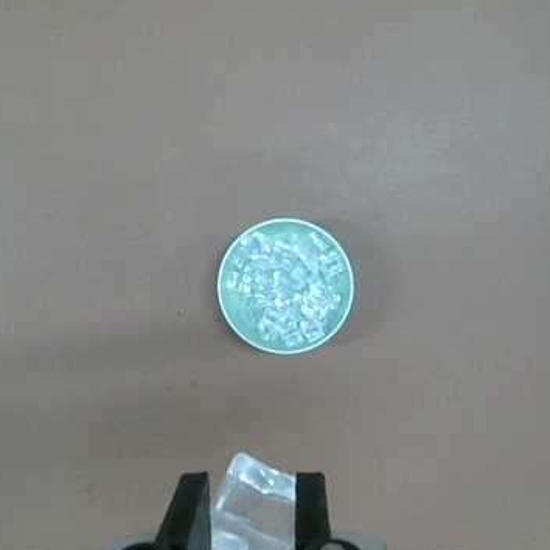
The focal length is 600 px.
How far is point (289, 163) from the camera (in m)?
0.634
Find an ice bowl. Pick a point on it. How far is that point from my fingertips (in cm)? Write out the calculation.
Where the fingertips would meet: pixel (251, 505), depth ≈ 16.4 cm
Ice bowl: pixel (286, 285), depth ≈ 60.9 cm
Forward = object depth - fingertip depth = 60.9 - 16.4 = 44.5 cm
Right of the fingertips ≈ 0.6 cm
Down from the fingertips ≈ -6.1 cm
Total distance = sqrt(forward^2 + right^2 + down^2) = sqrt(44.5^2 + 0.6^2 + (-6.1)^2) = 44.9 cm
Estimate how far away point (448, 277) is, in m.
0.640
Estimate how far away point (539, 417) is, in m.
0.653
